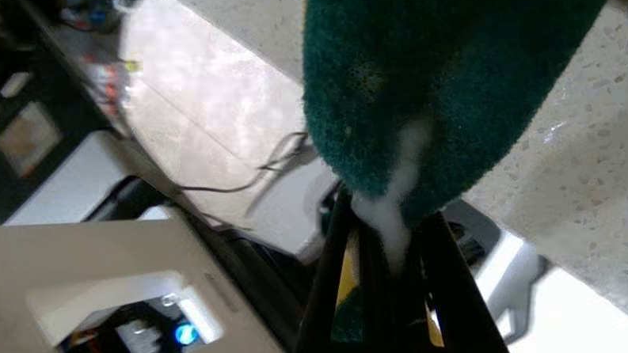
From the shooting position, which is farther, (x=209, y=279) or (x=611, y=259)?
(x=209, y=279)

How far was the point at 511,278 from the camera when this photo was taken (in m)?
0.93

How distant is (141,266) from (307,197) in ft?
2.59

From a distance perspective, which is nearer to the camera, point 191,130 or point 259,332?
point 259,332

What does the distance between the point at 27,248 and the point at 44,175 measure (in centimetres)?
23.4

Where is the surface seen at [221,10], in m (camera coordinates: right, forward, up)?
(-0.054, 0.308, 0.097)

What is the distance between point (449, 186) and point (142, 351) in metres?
0.42

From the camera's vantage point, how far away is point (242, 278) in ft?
1.46

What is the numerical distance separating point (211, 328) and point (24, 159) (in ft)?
0.86

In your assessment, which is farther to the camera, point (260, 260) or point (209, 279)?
point (260, 260)

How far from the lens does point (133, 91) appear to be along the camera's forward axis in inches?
70.82

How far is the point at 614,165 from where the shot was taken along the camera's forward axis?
198 mm

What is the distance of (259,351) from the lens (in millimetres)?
372

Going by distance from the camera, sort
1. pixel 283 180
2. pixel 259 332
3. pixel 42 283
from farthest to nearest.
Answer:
pixel 283 180 > pixel 259 332 > pixel 42 283

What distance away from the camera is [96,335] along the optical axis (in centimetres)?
45.5

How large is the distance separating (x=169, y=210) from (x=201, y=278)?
0.240 feet

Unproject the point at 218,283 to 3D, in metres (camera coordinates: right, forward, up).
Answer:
(-0.077, 0.408, -0.086)

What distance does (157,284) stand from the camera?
1.226ft

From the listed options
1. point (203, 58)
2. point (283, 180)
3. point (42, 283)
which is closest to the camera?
point (42, 283)

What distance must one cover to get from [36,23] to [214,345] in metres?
0.37

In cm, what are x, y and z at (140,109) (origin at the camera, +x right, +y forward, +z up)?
(-59.5, 179.7, 22.7)

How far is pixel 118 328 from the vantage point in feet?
1.50

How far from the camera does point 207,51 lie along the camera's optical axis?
156.9 centimetres
